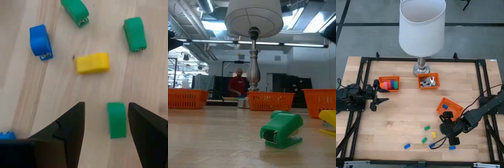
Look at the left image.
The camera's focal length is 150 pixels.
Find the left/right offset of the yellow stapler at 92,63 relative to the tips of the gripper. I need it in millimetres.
Just about 12 millimetres left.
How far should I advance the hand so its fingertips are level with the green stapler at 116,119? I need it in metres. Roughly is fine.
It's 0.04 metres.
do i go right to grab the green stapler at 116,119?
yes
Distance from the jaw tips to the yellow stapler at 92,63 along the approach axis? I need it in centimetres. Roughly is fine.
Estimated 6 centimetres.
